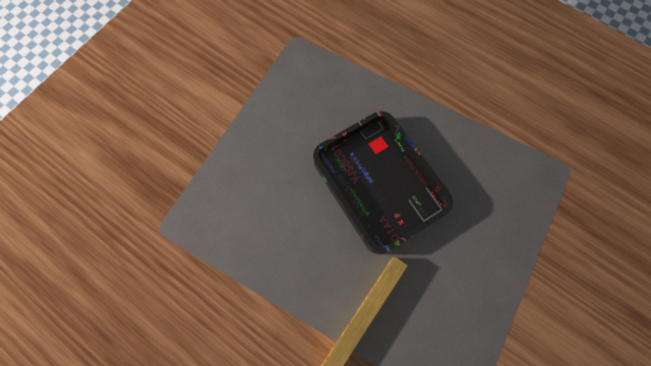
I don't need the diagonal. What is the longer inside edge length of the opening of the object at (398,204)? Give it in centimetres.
16.2
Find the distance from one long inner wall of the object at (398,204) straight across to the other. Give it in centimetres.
11.9
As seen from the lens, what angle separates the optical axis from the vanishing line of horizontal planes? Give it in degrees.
73
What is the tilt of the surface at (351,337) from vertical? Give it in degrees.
89
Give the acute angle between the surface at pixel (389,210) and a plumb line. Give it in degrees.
90
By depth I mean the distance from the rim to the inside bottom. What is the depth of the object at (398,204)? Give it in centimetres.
2.0
